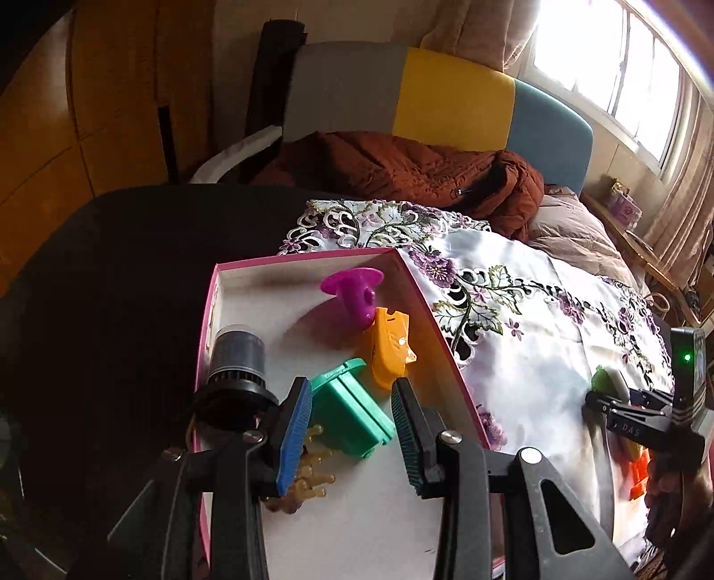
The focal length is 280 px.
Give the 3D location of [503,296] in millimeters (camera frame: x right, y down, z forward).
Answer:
(183, -18, 295)

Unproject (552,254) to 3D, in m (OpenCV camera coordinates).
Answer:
(0.466, -0.134, 0.502)

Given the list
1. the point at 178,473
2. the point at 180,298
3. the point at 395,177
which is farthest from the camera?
the point at 395,177

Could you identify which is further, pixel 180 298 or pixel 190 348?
pixel 180 298

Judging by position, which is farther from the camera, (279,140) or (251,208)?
(279,140)

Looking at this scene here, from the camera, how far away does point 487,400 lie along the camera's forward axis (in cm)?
21.1

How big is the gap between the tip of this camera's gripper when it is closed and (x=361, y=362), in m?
0.060

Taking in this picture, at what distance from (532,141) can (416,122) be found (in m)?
0.411

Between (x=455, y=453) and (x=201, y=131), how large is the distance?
140.4 cm

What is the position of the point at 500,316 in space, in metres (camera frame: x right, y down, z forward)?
(0.163, 0.005, 0.270)

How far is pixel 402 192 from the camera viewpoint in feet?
1.732

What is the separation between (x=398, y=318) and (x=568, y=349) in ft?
0.793

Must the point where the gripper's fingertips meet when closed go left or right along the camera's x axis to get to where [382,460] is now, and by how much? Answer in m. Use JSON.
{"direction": "right", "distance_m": 0.023}

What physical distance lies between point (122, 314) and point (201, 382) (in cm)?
16.8

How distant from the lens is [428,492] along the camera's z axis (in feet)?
0.213

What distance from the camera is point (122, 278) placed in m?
0.264

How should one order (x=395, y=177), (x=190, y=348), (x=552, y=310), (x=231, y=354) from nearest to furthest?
(x=231, y=354) → (x=190, y=348) → (x=552, y=310) → (x=395, y=177)

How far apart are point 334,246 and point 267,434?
273 mm

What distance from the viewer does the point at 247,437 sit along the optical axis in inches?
2.98

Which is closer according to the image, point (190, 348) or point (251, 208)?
point (190, 348)

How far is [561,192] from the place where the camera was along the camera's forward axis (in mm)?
671

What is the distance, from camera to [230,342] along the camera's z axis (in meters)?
0.176

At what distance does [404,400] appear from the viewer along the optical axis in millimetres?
102

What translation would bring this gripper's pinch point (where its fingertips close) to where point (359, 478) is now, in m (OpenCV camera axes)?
(0.006, 0.079, 0.034)

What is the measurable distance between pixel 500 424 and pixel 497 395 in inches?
1.14

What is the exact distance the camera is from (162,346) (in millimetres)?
215

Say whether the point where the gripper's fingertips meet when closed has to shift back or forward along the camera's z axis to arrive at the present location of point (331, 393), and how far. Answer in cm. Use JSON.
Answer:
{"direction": "forward", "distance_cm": 3.3}
